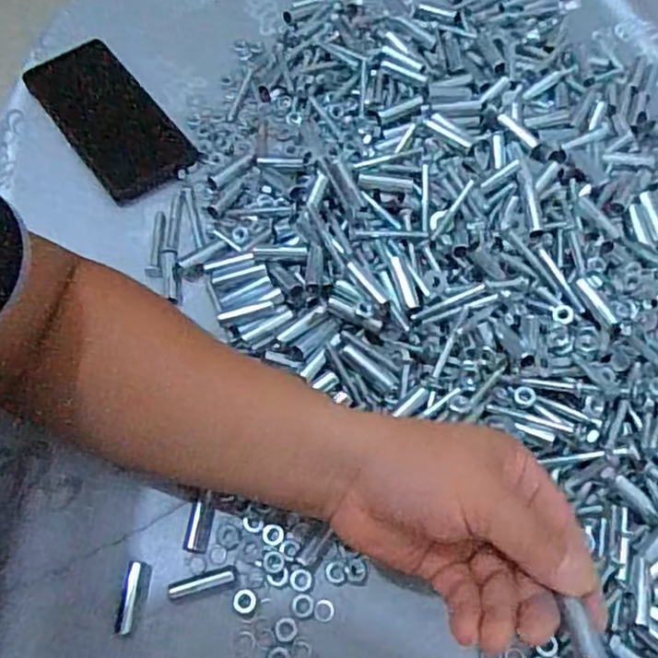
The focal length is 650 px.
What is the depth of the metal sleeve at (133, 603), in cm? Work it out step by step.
Opposite edges: (141, 561), (125, 637)
True span parallel to the image plane ~ 4.5 cm
Span in the image = sqrt((141 - 125)**2 + (637 - 561)**2) = 78 px
Depth = focal length * true span / span in the image = 650 * 4.5 / 78 = 37.5 cm
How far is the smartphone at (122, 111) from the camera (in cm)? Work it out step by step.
Opposite edges: (60, 54), (165, 184)
True span parallel to the image plane ~ 13.5 cm
Span in the image = sqrt((165 - 60)**2 + (184 - 54)**2) = 167 px
Depth = focal length * true span / span in the image = 650 * 13.5 / 167 = 52.5 cm
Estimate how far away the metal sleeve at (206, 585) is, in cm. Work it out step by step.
Opposite edges: (167, 593), (236, 573)
True span parallel to the image plane ~ 4.2 cm
Span in the image = sqrt((236 - 167)**2 + (593 - 573)**2) = 72 px
Depth = focal length * true span / span in the image = 650 * 4.2 / 72 = 37.9 cm
